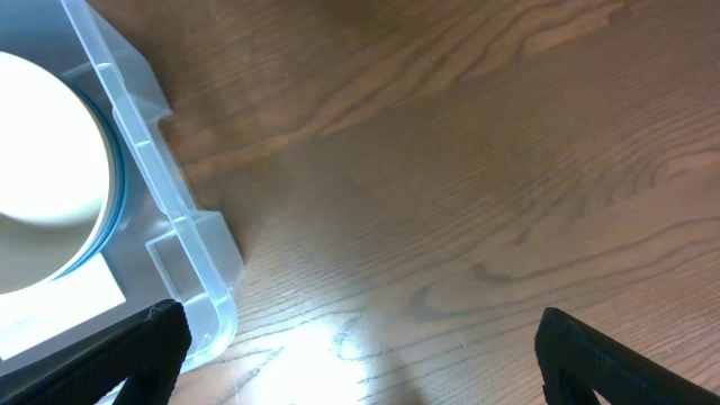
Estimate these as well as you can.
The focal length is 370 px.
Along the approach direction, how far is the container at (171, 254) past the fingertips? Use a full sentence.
Depth-wise, along the approach, the container at (171, 254) lies in front of the fingers by 219 mm.

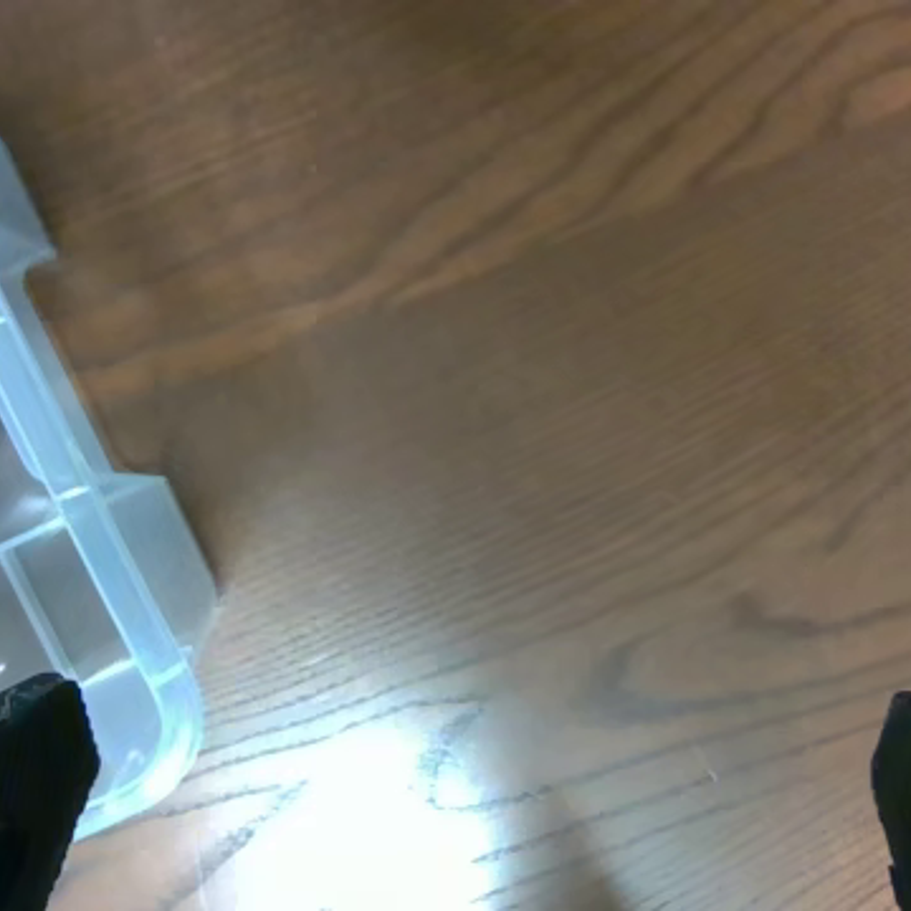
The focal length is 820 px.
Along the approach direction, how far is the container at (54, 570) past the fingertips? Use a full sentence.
Depth-wise, along the approach, the container at (54, 570) lies in front of the fingers by 219 mm.

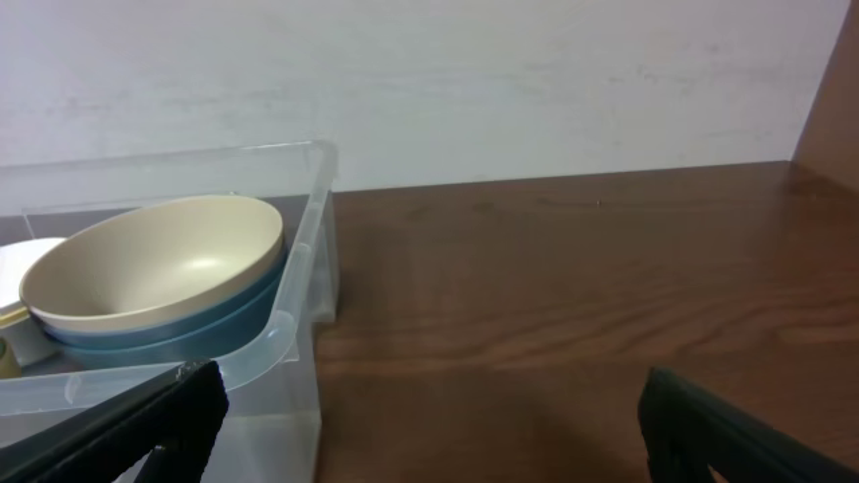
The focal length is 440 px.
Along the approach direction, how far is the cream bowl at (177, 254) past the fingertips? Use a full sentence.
Depth-wise, along the approach, the cream bowl at (177, 254) lies in front of the fingers by 253 mm.

